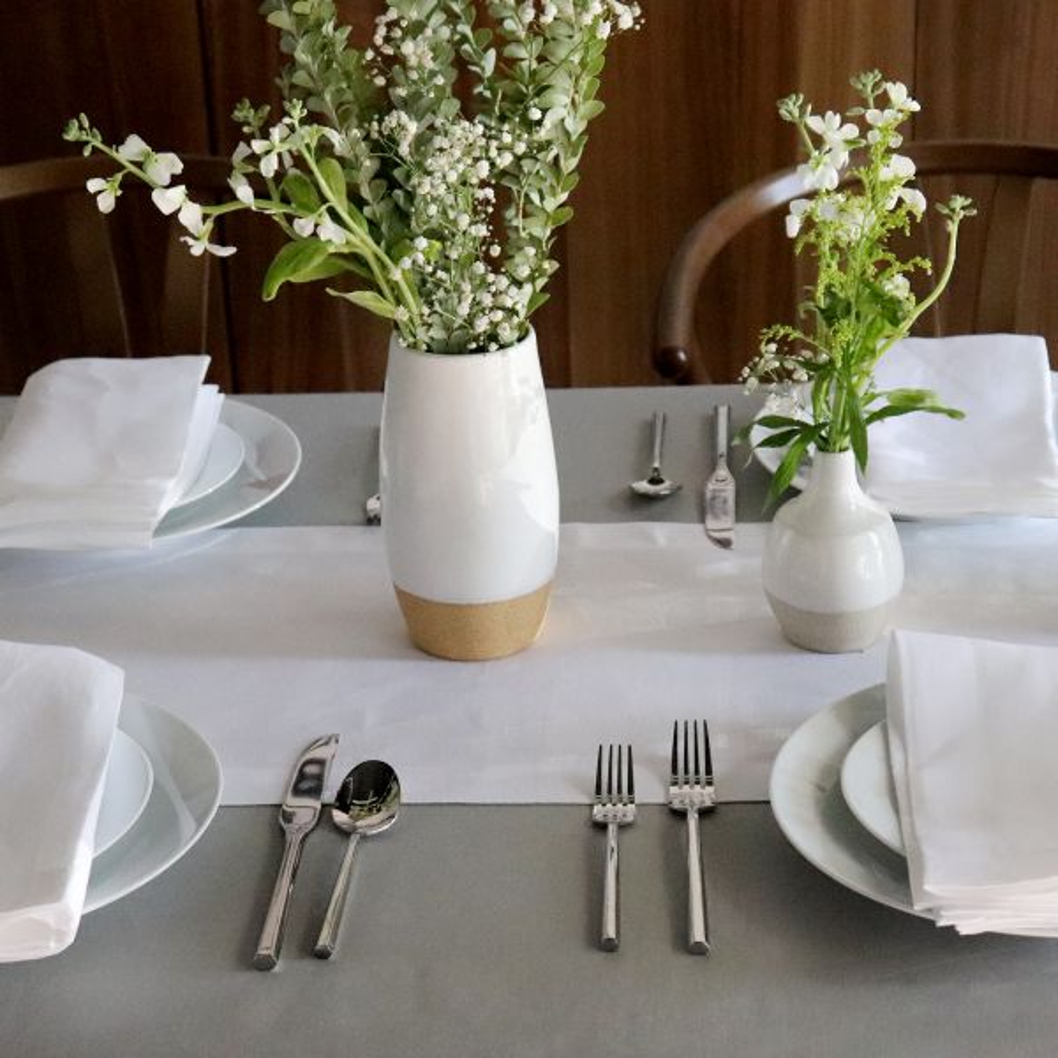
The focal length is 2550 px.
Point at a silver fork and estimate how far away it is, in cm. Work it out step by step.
Location: (692, 804)
Edge pixels: (685, 720), (699, 954)
Apparent size = √((699 - 685)² + (954 - 720)²) = 234 px
Actual size ≈ 15.0 cm
Distance = focal length × actual size / apparent size = 2550 × 15.0 / 234 = 163.5 cm
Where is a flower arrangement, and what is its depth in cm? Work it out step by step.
Location: (849, 279)
Edge pixels: (774, 498), (877, 71)
Apparent size = √((877 - 774)² + (498 - 71)²) = 439 px
Actual size ≈ 28.6 cm
Distance = focal length × actual size / apparent size = 2550 × 28.6 / 439 = 166.1 cm
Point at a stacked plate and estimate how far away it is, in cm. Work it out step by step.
Location: (845, 799)
Edge pixels: (824, 709), (871, 898)
Apparent size = √((871 - 824)² + (898 - 709)²) = 195 px
Actual size ≈ 12.0 cm
Distance = focal length × actual size / apparent size = 2550 × 12.0 / 195 = 156.9 cm
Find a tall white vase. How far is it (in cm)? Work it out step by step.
Location: (469, 498)
Edge pixels: (462, 357), (476, 656)
Apparent size = √((476 - 462)² + (656 - 357)²) = 299 px
Actual size ≈ 20.5 cm
Distance = focal length × actual size / apparent size = 2550 × 20.5 / 299 = 174.8 cm
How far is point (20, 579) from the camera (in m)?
1.953
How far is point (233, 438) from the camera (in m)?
2.107
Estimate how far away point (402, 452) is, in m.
1.732
